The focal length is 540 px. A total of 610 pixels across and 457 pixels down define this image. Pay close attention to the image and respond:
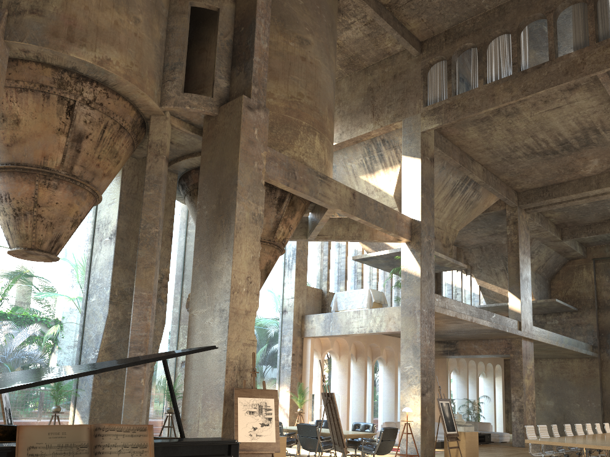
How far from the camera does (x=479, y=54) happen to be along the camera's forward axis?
14.8 meters

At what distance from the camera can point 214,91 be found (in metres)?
10.1

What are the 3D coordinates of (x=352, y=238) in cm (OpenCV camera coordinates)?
(128, 27, 1480)

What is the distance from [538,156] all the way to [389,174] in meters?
4.98

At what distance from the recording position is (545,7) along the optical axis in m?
13.9

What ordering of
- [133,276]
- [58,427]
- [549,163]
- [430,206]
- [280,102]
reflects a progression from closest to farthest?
[58,427]
[133,276]
[280,102]
[430,206]
[549,163]

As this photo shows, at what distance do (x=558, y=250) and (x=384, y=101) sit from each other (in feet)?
47.2

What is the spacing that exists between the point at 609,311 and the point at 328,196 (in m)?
20.3

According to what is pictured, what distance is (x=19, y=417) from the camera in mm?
35294

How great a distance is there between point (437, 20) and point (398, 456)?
460 inches

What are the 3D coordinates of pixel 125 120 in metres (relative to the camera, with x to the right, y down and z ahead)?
(-3.12, -1.86, 9.74)

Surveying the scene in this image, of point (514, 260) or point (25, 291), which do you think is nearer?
point (514, 260)

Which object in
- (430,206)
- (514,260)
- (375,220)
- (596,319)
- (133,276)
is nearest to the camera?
(133,276)

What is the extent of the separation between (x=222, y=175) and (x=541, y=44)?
585 inches

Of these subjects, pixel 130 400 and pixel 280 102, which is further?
pixel 280 102

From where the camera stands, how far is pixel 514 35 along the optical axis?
14.3 meters

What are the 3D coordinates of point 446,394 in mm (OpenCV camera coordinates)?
(6113, 7133, 22678)

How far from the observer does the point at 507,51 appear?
1467cm

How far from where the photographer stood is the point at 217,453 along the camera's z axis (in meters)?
1.73

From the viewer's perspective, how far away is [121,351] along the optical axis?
10891 mm

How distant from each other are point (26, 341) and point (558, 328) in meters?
38.7

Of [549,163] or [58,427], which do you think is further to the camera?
[549,163]

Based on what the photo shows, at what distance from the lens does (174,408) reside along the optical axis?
1884 millimetres
